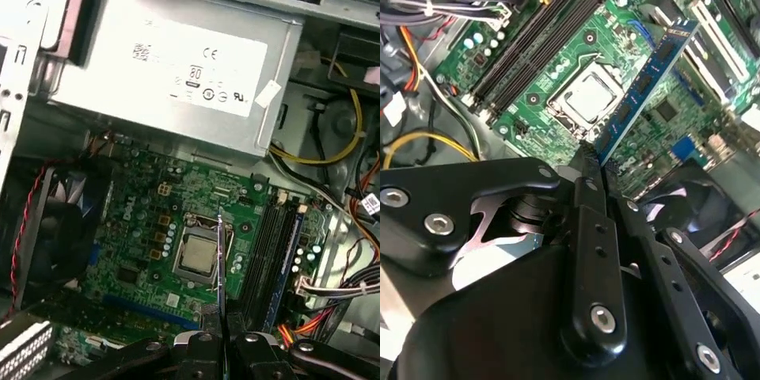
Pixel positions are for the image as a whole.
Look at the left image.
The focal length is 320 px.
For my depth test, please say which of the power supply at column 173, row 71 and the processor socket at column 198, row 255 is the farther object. the processor socket
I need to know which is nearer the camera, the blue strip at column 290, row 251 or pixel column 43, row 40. pixel column 43, row 40
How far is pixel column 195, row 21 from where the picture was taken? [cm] approximately 18.0 centimeters
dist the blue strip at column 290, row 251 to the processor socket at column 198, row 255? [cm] approximately 9.1 centimeters
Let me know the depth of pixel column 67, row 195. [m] approximately 0.234 meters
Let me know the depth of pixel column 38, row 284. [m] approximately 0.213 meters
